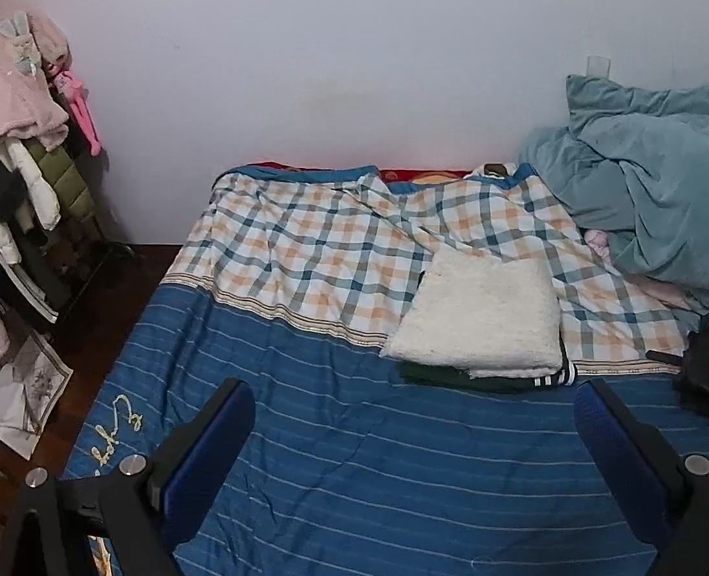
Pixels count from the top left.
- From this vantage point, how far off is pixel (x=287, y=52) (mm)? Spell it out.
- One thousand one hundred fifty-six millimetres.
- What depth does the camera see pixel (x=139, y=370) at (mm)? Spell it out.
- Eight hundred sixty-six millimetres.
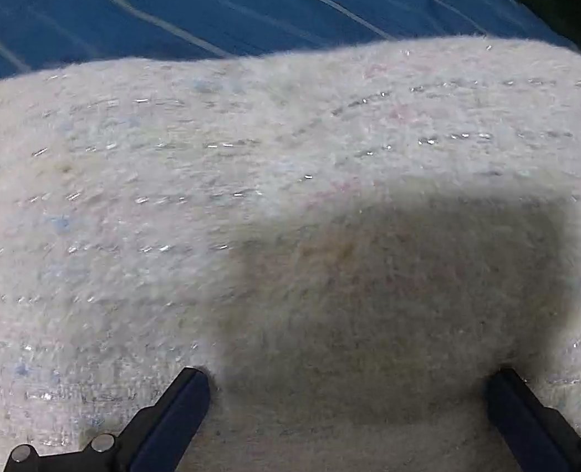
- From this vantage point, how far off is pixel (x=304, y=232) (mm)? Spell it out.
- One hundred four millimetres.
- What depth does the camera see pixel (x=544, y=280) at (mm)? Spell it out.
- Ninety-six millimetres.
